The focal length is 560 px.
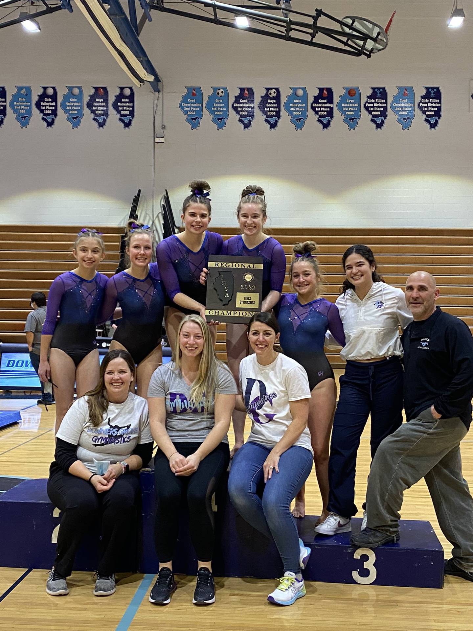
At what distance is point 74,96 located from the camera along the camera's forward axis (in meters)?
11.4

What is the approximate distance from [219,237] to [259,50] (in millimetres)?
9325

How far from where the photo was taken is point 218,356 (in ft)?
34.1

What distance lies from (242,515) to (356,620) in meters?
0.64

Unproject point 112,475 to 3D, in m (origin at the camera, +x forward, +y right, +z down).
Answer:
(2.67, -0.59, 0.76)

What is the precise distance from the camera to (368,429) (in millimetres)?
6438

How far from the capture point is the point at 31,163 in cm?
1145

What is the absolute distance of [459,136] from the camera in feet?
36.1

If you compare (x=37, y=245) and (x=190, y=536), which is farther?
(x=37, y=245)

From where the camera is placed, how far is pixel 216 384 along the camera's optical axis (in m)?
2.82

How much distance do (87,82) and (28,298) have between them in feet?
15.0

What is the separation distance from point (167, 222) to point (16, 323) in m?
3.41

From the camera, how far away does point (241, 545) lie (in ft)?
9.11

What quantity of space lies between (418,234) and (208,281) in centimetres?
873

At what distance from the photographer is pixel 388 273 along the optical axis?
10523 millimetres

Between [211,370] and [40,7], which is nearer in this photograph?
[211,370]

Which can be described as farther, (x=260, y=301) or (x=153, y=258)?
(x=153, y=258)

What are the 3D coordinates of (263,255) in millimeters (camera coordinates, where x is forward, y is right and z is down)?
(3232, 154, -345)

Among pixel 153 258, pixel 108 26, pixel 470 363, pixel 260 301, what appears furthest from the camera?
pixel 153 258

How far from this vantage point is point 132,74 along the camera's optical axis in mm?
10344

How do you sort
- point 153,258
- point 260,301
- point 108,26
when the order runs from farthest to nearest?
point 153,258 > point 108,26 > point 260,301

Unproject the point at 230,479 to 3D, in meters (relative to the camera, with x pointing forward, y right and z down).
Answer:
(2.65, -0.03, 0.77)

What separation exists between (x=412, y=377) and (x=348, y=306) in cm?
51
